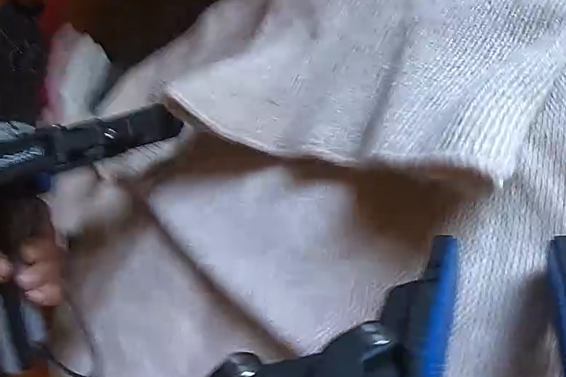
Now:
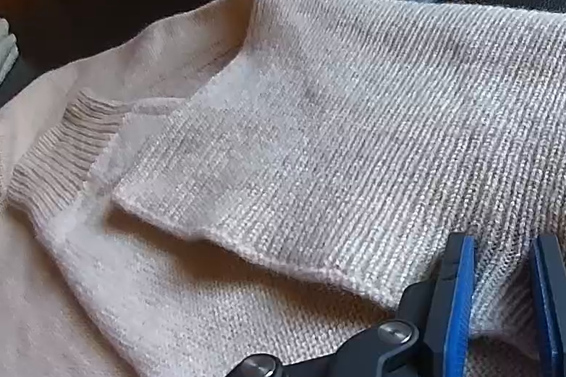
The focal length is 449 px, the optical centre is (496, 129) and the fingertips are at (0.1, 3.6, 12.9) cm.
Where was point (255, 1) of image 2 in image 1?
out of view
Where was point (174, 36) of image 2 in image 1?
[222, 17]
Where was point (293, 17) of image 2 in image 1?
out of view
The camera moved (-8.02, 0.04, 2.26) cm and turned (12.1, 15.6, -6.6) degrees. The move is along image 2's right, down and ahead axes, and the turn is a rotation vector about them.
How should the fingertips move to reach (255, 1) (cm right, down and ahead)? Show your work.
In image 1: out of view, so can't triangulate
Depth ≈ 20.7 cm
Right of the camera ≈ -12.8 cm
Down from the camera ≈ -6.8 cm
Offset = (right, down, depth) - fingertips = (-12.8, -6.8, 20.7) - (0.1, 3.6, 12.9) = (-12.9, -10.4, 7.8) cm
Would closing now pinch that exact spot? no
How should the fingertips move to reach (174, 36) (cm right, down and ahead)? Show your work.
In image 1: (222, 17)
Lens distortion: too large to triangulate
Depth ≈ 23.3 cm
Right of the camera ≈ -21.1 cm
Down from the camera ≈ -6.1 cm
Offset = (right, down, depth) - fingertips = (-21.1, -6.1, 23.3) - (0.1, 3.6, 12.9) = (-21.2, -9.7, 10.4) cm
Would closing now pinch that exact spot? no
